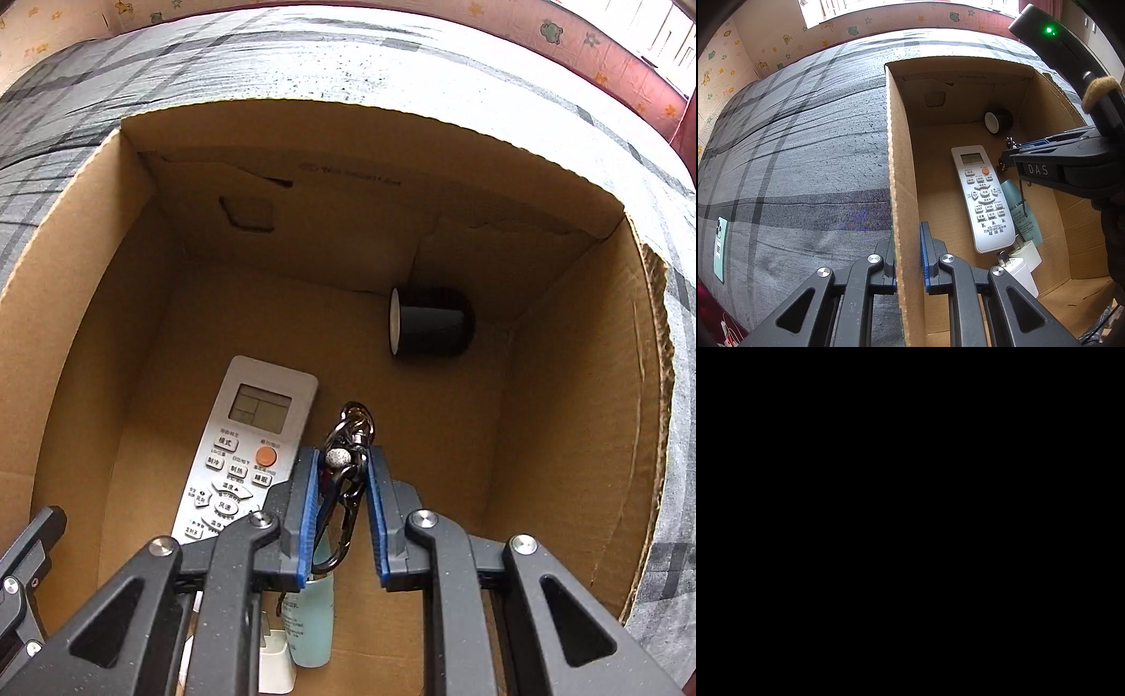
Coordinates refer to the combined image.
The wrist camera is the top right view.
(1) Point (843, 290) — depth (cm)? Just the number.
Solution: 6.2
(2) From the viewpoint of this shot, is the box at (903, 165) under 26 centimeters away? Reply YES or NO.
Solution: YES.
(3) Work out how far the bed at (799, 149) is from the camera's viewpoint. Use cm. Just the number.
Solution: 26.3
(4) Along the viewing direction, how far away is the remote at (985, 197) (cm)? Just the number.
Solution: 16.4
